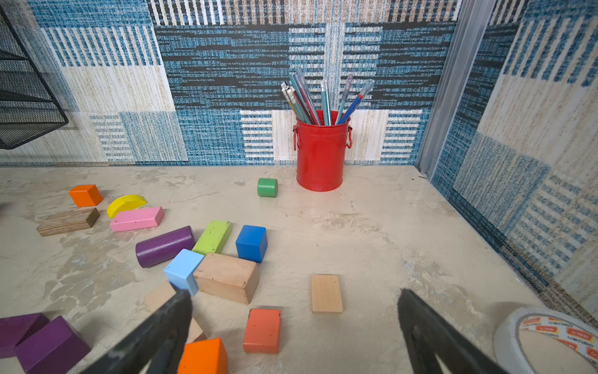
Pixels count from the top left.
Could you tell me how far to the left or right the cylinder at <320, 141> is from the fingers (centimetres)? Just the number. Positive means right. 3.8
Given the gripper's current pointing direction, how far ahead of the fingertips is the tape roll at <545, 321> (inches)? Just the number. 2.3
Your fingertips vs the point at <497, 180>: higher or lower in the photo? lower
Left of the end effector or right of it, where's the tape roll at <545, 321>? right
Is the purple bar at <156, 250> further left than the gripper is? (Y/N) Y
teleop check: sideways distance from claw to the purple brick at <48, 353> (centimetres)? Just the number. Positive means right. -19.7
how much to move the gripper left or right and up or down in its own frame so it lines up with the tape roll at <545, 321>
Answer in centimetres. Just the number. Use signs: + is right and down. 22.5, 10.0
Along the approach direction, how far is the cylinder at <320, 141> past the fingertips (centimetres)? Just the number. 27.3
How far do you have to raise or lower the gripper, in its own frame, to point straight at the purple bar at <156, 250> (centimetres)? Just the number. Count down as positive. 8.8
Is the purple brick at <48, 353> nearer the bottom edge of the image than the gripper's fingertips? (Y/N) Y
